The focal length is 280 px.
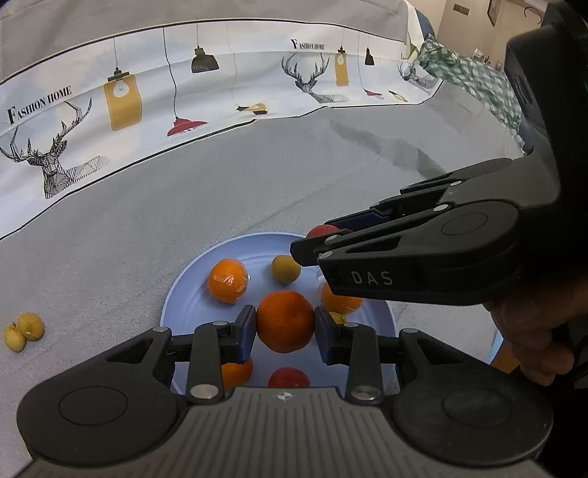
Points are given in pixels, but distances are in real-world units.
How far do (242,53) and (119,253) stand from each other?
479 millimetres

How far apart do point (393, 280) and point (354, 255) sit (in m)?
0.021

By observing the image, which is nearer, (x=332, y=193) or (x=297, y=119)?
(x=332, y=193)

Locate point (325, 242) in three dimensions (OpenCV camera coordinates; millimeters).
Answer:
(21, -2, 150)

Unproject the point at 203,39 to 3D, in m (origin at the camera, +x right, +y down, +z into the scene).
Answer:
(-0.166, -0.412, 0.410)

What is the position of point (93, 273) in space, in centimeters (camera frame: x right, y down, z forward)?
(-20.7, 2.8, 23.8)

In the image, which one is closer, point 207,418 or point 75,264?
point 207,418

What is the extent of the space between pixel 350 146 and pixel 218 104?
10.97 inches

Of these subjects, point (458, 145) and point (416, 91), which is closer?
point (458, 145)

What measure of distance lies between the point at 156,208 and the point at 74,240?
0.115 metres

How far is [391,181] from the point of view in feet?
1.408

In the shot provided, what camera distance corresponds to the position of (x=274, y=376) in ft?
0.613

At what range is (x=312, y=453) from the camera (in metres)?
0.042

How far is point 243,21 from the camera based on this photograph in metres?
0.436

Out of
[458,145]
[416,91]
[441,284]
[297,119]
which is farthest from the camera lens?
[416,91]

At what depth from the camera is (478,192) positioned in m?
0.103

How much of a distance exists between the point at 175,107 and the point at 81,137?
0.618 ft

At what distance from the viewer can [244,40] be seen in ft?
1.513

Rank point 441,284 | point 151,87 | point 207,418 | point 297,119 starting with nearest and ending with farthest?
point 207,418, point 441,284, point 151,87, point 297,119

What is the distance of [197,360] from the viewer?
0.246ft

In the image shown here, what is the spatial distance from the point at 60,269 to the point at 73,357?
0.356ft

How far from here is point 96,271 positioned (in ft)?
0.789

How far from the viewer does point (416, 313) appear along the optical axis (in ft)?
0.865
